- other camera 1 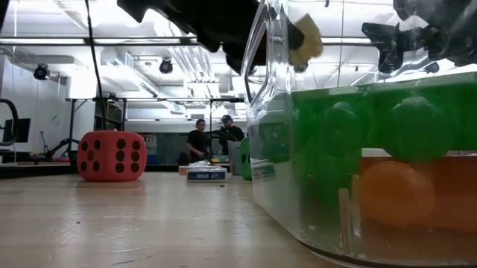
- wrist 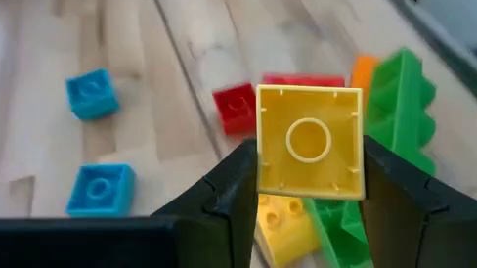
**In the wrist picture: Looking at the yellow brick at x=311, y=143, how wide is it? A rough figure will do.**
Probably around 3 cm.

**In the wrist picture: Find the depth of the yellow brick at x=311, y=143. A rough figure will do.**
The yellow brick at x=311, y=143 sits about 9 cm away.

